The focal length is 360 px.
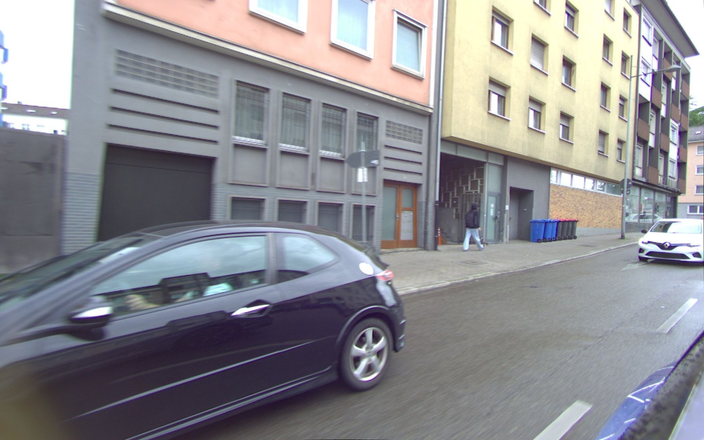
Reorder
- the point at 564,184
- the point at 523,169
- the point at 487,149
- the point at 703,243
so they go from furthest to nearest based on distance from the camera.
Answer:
the point at 564,184, the point at 523,169, the point at 487,149, the point at 703,243

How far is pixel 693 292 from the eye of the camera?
285 inches

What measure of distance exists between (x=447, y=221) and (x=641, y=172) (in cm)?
1942

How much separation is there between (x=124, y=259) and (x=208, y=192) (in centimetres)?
676

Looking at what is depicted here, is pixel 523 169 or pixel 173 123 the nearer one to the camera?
pixel 173 123

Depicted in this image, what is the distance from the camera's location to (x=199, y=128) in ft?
27.3

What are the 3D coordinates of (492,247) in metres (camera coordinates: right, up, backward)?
(5.77, -1.21, -14.52)

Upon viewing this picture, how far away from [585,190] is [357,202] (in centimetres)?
1707

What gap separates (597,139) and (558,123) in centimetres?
489

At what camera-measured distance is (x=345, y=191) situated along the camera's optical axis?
10.8 metres

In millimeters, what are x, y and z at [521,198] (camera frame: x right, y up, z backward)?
(8855, 832, -18543)

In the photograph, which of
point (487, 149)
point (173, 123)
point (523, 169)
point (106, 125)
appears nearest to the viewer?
point (106, 125)

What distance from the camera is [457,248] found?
44.8 feet

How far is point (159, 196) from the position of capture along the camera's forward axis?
8.18m

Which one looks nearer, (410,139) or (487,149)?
(410,139)

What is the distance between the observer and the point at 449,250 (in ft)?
43.0

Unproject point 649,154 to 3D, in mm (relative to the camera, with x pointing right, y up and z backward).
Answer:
(22570, 4398, -27156)

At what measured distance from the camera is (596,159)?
21.1 metres

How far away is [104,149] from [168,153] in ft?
3.99

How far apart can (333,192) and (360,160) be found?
234cm

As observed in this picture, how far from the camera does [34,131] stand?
665cm

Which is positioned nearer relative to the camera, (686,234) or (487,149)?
(686,234)

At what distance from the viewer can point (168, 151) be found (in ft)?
27.0
